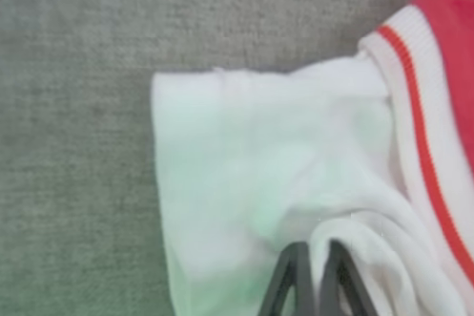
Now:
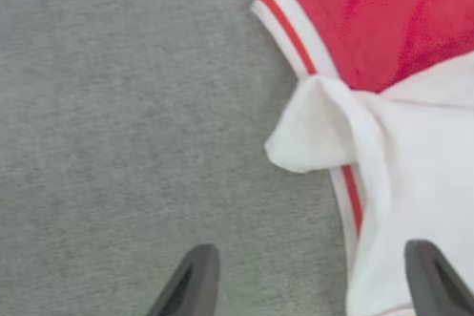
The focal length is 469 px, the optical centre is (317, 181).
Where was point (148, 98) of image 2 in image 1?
out of view
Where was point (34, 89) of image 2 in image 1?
out of view
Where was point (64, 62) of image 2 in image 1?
out of view
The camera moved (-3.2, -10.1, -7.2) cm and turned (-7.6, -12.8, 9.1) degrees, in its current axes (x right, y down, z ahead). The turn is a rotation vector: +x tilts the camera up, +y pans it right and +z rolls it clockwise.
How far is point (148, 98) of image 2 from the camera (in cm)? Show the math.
Match in image 1: out of view, so can't triangulate
Depth by eye ≈ 17.8 cm
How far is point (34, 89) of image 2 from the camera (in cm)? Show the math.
Match in image 1: out of view, so can't triangulate
Depth by eye ≈ 17.8 cm
